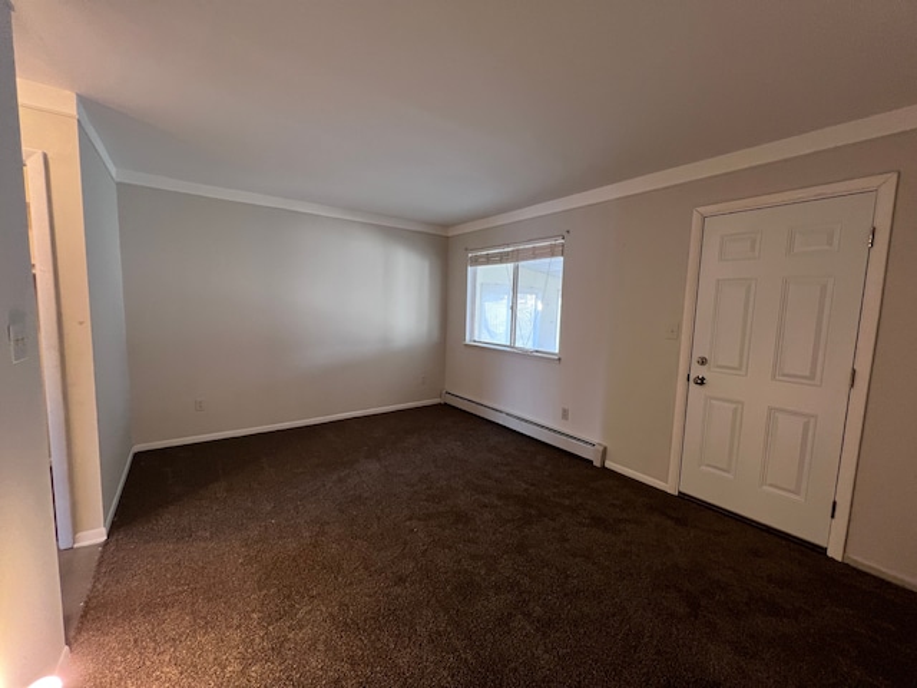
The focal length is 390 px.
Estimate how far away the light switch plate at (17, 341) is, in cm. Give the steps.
Endpoints: (16, 324), (19, 362)
True size ≈ 11.6 cm
Size in pixels = √((19 − 16)² + (362 − 324)²) = 38 px
Depth = focal length × true size / size in pixels = 390 × 11.6 / 38 = 119.1 cm
